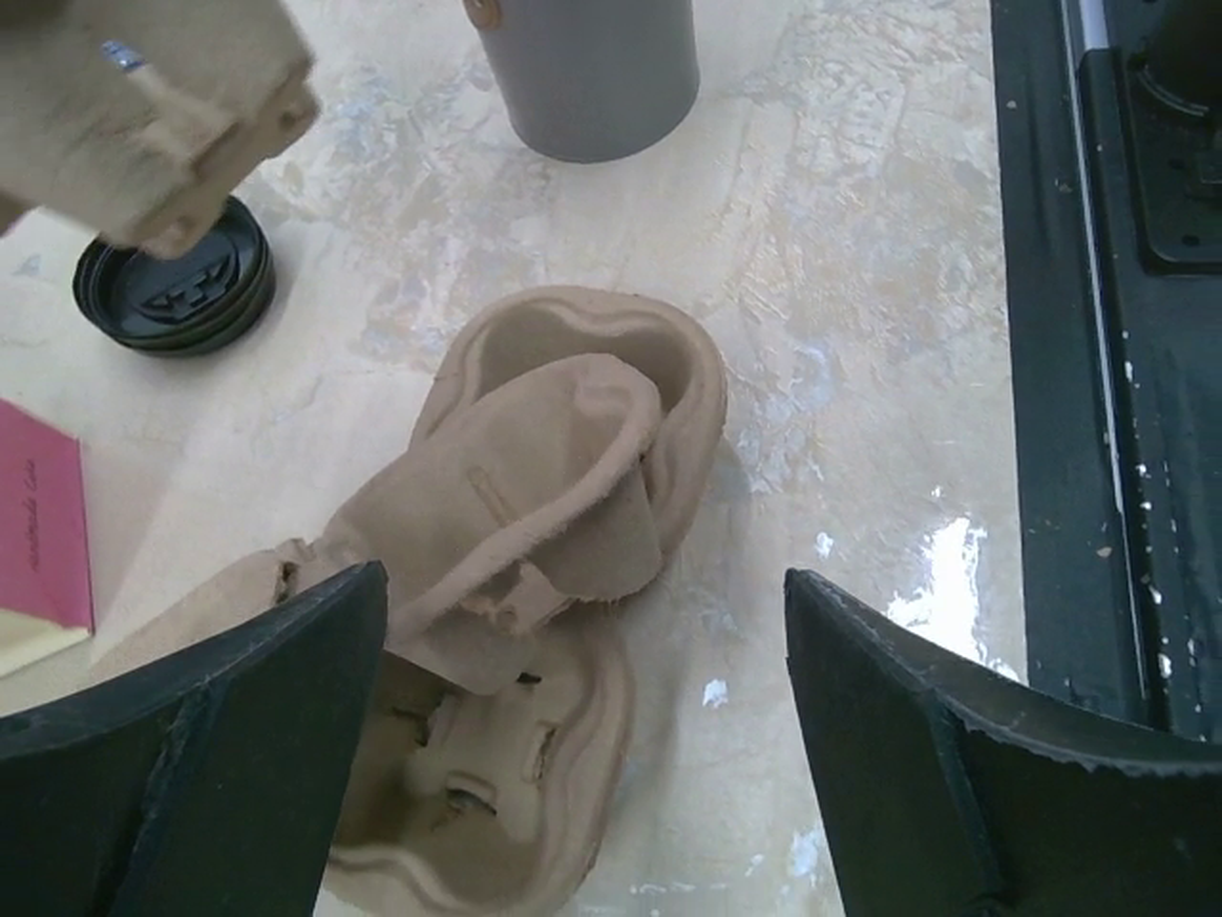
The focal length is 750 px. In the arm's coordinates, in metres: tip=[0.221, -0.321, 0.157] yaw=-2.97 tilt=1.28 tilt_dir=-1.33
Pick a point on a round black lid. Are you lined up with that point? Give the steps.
Round black lid: at (180, 306)
Where the gripper would land if lowered vertically: (680, 690)
Offset right in the image ≈ -0.240 m
Offset up in the image ≈ 0.186 m
Image right, in the arm's axes = (cos(yaw), sin(yaw)) = (cos(-2.97), sin(-2.97)) = (-0.985, -0.171)
Image up, in the arm's axes = (-sin(yaw), cos(yaw)) = (0.171, -0.985)
Move = offset right × image right + offset up × image up = -0.240 × (-0.985, -0.171) + 0.186 × (0.171, -0.985) = (0.268, -0.142) m
Goal = tip + move = (0.221, -0.321) + (0.268, -0.142) = (0.489, -0.463) m
Length of the move = √(0.268² + (-0.142)²) = 0.303 m
Lined up (within 0.02 m)? 0.303 ≥ 0.02, so no
